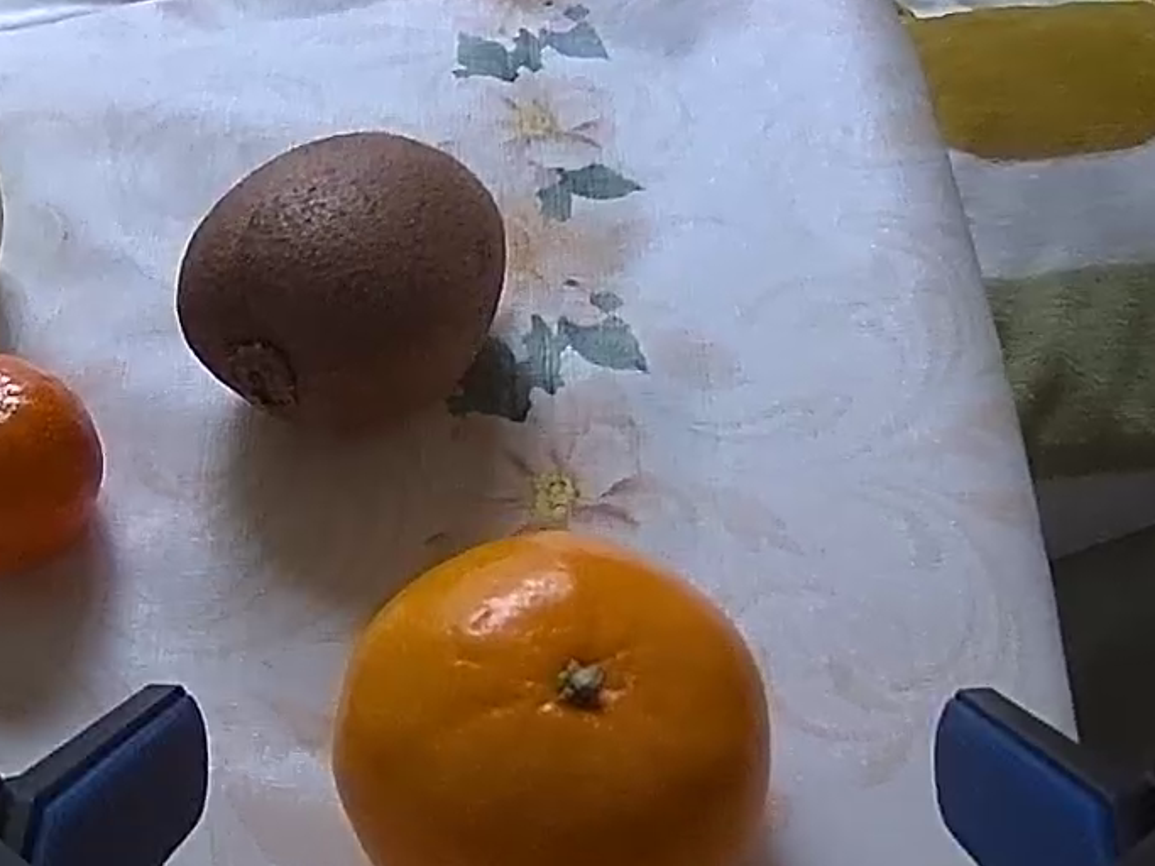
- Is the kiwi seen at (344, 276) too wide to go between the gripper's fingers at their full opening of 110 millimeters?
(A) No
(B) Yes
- (A) No
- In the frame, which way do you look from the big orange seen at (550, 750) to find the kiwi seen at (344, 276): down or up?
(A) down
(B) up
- (B) up
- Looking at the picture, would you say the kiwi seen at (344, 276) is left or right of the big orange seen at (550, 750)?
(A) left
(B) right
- (A) left
